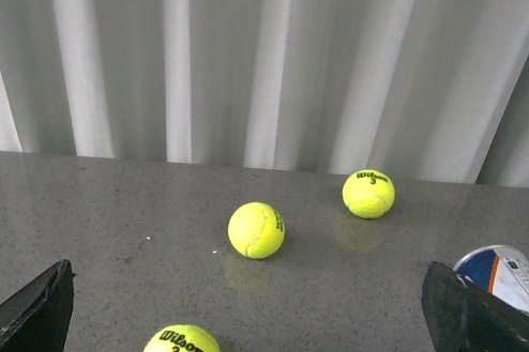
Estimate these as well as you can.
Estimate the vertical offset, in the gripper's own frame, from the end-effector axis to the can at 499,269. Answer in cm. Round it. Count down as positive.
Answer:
17
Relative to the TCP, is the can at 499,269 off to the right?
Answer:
yes
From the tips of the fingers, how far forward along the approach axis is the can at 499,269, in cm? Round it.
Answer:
20
